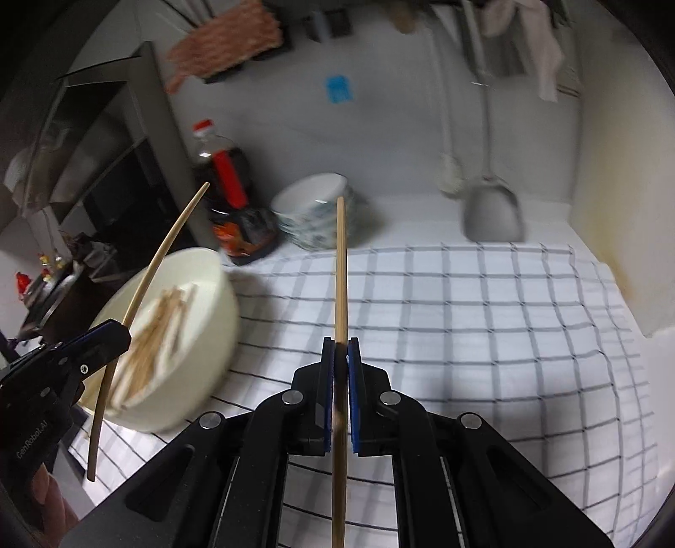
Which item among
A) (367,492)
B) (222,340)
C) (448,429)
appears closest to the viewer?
(448,429)

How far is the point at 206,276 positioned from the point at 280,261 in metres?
0.122

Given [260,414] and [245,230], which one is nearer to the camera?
[260,414]

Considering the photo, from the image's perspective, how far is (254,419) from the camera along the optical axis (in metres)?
0.067

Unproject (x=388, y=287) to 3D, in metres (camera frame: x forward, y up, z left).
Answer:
(0.308, 0.000, -0.060)

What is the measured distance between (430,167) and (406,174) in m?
0.041

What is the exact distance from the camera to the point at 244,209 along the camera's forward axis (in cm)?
38.0

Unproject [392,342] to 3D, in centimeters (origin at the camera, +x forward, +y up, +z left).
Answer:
(25.6, -5.6, -5.4)

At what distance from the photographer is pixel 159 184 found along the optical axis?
37.9cm

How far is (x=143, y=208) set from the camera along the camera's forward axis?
0.425 metres

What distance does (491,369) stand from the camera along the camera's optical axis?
0.669ft

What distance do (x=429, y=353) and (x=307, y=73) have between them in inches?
16.41

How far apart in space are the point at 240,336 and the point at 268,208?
271mm

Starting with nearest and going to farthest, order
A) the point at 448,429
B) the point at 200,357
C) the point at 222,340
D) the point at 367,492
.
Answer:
the point at 448,429
the point at 367,492
the point at 200,357
the point at 222,340

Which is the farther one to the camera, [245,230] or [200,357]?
[245,230]

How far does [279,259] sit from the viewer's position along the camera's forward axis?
399 mm

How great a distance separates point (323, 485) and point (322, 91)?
482 mm

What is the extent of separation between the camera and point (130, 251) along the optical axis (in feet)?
1.773

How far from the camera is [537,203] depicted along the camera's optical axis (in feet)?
1.112

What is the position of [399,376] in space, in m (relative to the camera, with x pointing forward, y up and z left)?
(0.226, -0.082, -0.056)

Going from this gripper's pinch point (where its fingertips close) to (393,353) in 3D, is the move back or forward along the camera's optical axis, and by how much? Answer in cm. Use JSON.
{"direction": "forward", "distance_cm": 11.6}

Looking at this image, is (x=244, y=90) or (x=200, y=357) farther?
(x=244, y=90)

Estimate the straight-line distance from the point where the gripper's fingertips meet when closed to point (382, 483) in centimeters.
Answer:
12.1

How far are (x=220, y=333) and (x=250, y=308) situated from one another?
0.304ft

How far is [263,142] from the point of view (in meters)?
0.390

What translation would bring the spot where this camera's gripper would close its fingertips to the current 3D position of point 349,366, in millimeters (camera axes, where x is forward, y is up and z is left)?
(-31, 5, -3)

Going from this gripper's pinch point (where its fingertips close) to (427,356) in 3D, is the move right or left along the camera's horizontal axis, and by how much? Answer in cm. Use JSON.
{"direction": "right", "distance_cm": 8.3}
